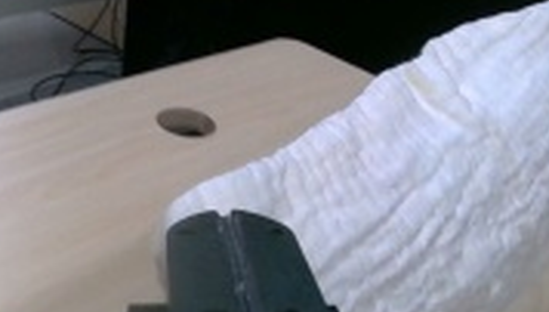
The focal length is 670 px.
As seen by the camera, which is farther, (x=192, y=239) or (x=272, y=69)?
(x=272, y=69)

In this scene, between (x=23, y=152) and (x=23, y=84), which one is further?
(x=23, y=84)

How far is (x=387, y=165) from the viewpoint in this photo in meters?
0.221

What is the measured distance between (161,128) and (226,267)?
0.454 metres

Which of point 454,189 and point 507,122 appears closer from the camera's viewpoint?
point 454,189

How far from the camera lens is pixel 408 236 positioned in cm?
19.5

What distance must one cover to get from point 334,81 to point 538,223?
47.2 centimetres

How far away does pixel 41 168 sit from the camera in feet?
1.478

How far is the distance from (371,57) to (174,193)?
0.860 m

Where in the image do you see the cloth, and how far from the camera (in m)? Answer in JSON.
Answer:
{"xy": [433, 193], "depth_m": 0.218}

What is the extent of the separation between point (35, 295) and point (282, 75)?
0.390 metres

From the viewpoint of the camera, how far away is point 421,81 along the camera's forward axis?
26.1 cm

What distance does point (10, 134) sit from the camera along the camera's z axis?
1.571ft

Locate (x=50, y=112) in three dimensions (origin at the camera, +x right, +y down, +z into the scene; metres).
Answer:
(-0.178, -0.035, 0.518)

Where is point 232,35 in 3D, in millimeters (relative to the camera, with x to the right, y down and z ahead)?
(-90, -242, 1395)

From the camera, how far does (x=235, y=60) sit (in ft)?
2.246

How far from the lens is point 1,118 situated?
492 millimetres

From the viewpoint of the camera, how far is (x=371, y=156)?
222 mm
